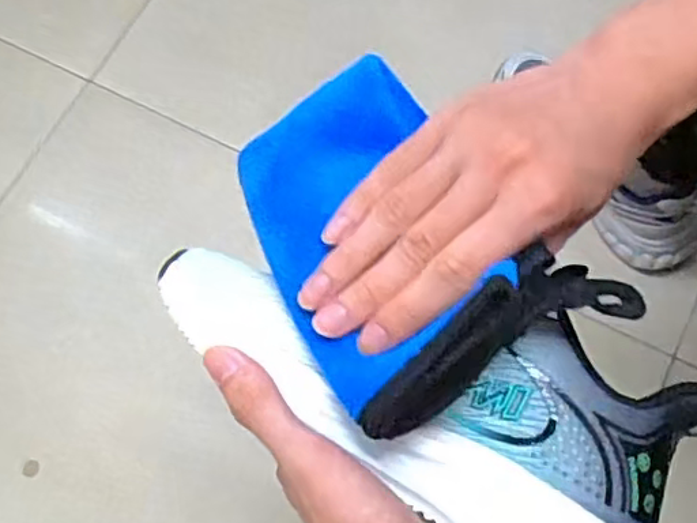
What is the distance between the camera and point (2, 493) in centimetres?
84.2

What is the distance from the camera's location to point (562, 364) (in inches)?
13.11

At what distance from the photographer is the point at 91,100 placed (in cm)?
100.6

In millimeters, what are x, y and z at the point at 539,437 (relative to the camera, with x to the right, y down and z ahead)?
(83, 77, 328)

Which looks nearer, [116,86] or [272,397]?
[272,397]

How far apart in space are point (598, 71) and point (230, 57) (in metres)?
0.77

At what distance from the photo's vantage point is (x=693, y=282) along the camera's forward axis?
84.8 centimetres

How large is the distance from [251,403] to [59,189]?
762mm

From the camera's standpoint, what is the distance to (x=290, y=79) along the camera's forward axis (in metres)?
1.03

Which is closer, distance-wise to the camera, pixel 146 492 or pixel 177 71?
pixel 146 492

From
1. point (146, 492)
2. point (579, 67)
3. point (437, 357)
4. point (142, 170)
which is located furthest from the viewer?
point (142, 170)

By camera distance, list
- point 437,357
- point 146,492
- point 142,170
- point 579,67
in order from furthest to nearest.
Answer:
1. point 142,170
2. point 146,492
3. point 579,67
4. point 437,357

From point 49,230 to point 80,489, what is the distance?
0.33m

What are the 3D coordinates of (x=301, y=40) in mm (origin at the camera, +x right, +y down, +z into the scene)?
(-65, -306, 1052)

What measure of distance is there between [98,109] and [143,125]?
69 millimetres

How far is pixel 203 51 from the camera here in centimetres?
101.8

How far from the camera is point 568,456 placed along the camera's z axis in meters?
0.33

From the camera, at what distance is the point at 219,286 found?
0.35 meters

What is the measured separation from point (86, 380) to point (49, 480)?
0.11 m

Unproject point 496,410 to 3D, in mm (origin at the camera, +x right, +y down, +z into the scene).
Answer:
(65, 66, 333)

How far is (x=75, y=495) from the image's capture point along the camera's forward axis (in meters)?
0.83

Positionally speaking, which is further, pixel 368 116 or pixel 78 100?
pixel 78 100

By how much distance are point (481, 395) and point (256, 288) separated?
112mm
